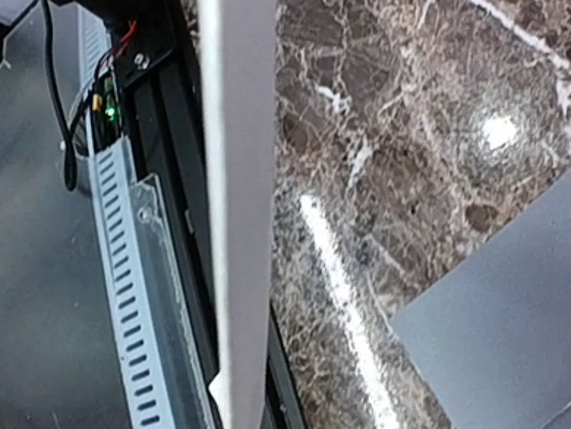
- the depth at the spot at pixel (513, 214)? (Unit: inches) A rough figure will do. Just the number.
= 9
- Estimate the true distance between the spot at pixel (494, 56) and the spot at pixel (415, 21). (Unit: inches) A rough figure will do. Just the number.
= 2
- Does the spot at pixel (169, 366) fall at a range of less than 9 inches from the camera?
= No
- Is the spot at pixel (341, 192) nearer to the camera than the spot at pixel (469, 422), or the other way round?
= spot at pixel (469, 422)
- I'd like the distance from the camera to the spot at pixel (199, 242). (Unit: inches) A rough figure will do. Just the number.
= 13
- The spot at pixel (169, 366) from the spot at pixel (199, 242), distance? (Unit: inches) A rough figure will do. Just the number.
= 3
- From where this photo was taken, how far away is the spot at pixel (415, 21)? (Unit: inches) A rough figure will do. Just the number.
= 12
